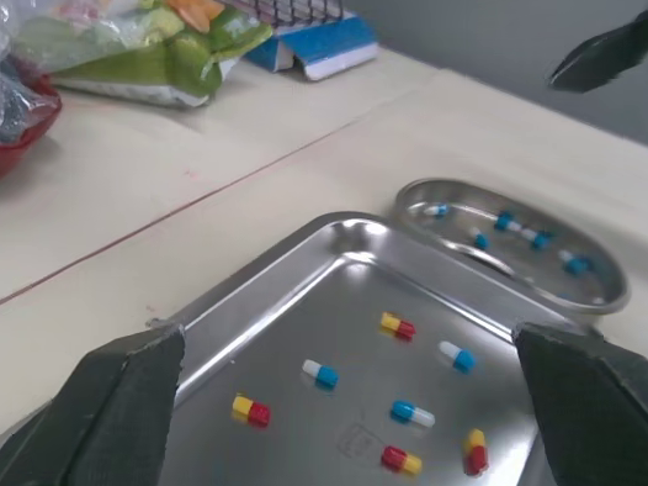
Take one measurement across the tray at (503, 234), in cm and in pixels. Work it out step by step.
Physical size ≈ 17.7 cm
Edges: (408, 186), (627, 298)
Apparent size = √((627 - 408)² + (298 - 186)²) = 246 px
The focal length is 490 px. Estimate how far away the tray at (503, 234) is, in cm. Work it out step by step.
Depth = focal length · physical size / apparent size = 490 · 17.7 / 246 = 35.3 cm
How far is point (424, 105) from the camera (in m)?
0.58
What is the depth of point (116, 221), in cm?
32.5
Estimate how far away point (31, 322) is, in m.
0.25
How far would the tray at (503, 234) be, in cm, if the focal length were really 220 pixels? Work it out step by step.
Depth = focal length · physical size / apparent size = 220 · 17.7 / 246 = 15.8 cm
